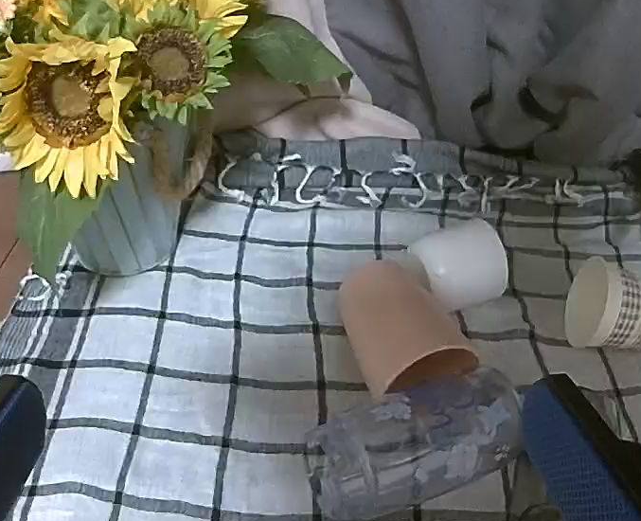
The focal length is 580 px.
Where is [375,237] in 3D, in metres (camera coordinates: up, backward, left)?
(0.021, -0.536, -0.051)

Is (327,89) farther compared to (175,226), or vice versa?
(327,89)

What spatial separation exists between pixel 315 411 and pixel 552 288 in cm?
24.8

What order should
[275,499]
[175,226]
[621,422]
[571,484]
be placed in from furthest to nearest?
[175,226], [621,422], [275,499], [571,484]

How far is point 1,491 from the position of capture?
3.22 inches

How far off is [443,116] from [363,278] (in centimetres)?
23.3

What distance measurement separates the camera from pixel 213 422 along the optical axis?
37.6 centimetres

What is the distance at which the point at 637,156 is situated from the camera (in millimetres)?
578

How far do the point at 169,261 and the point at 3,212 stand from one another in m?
0.206

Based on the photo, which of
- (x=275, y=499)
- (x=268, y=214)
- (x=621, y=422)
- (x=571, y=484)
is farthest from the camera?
(x=268, y=214)

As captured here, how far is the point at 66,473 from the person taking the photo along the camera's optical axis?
33.1cm

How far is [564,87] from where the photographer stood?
19.86 inches

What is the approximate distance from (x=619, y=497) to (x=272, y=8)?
0.486 metres

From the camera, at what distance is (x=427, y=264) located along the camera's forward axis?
0.436 meters

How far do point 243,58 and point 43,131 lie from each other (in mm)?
180

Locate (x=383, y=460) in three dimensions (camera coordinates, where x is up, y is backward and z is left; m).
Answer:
(-0.113, -0.314, -0.036)

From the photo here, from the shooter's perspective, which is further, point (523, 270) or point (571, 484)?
point (523, 270)

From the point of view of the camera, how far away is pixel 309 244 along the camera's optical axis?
524 mm

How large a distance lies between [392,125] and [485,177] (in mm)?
112

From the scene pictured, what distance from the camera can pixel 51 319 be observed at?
431mm

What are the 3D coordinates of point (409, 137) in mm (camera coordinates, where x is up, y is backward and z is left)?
(128, -599, -94)

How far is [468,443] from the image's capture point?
0.313m

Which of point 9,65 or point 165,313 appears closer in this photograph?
point 9,65
